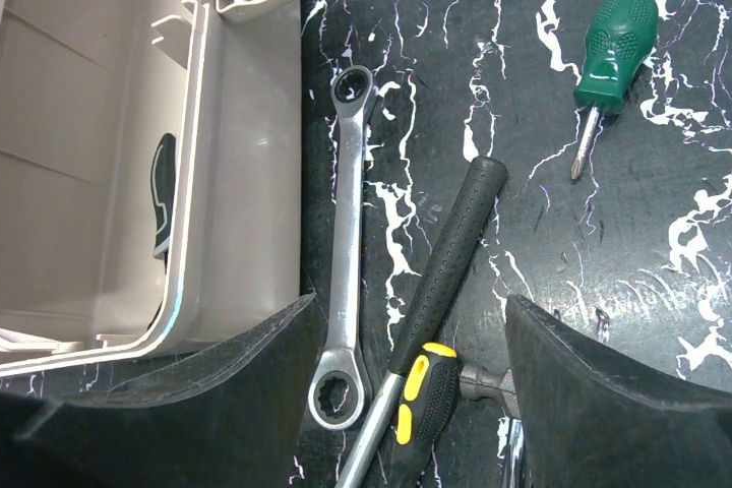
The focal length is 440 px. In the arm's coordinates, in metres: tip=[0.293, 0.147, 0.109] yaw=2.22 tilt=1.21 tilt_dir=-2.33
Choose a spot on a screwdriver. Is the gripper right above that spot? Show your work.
Screwdriver: at (429, 393)
Going straight down, the gripper lands at: (480, 333)
Error right in the image ≈ -0.021 m
Error up in the image ≈ -0.029 m
Image right, in the arm's axes = (cos(yaw), sin(yaw)) = (cos(2.22), sin(2.22)) = (-0.605, 0.797)
Image up, in the arm's axes = (-sin(yaw), cos(yaw)) = (-0.797, -0.605)
Move = error right · image right + error up · image up = -0.021 · (-0.605, 0.797) + (-0.029) · (-0.797, -0.605) = (0.036, 0.001) m
Goal = tip + move = (0.293, 0.147) + (0.036, 0.001) = (0.329, 0.148) m
Length of the move = √(0.036² + 0.001²) = 0.036 m
Lined up (within 0.02 m)? 0.036 ≥ 0.02, so no
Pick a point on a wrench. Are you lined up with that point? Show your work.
Wrench: at (339, 375)
Going straight down, the gripper lands at: (480, 333)
Error right in the image ≈ -0.079 m
Error up in the image ≈ -0.021 m
Image right, in the arm's axes = (cos(yaw), sin(yaw)) = (cos(2.22), sin(2.22)) = (-0.605, 0.797)
Image up, in the arm's axes = (-sin(yaw), cos(yaw)) = (-0.797, -0.605)
Move = error right · image right + error up · image up = -0.079 · (-0.605, 0.797) + (-0.021) · (-0.797, -0.605) = (0.065, -0.050) m
Goal = tip + move = (0.293, 0.147) + (0.065, -0.050) = (0.358, 0.097) m
Length of the move = √(0.065² + (-0.050)²) = 0.082 m
Lined up (within 0.02 m)? 0.082 ≥ 0.02, so no
